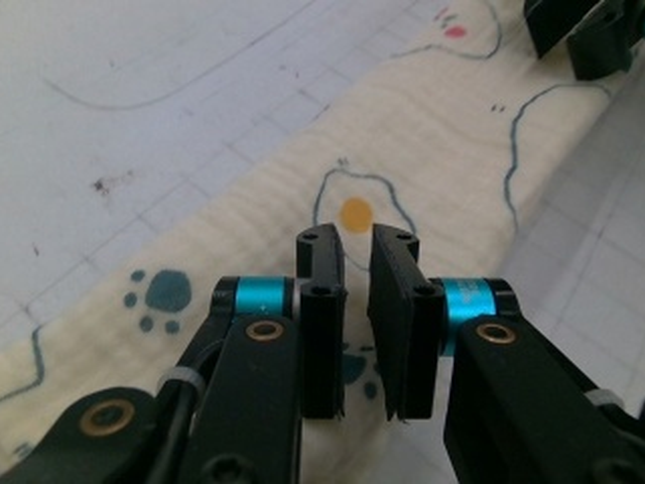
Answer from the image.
Query: Is it the case that the spot at x=172, y=440 is closer to the camera than the printed egg at x=353, y=212? Answer yes or no.
Result: yes
Query: Which has more distance from the camera: the spot at x=519, y=134 or the spot at x=160, y=37?
Result: the spot at x=160, y=37
Query: the depth at the spot at x=490, y=376?
Result: 2.4 in
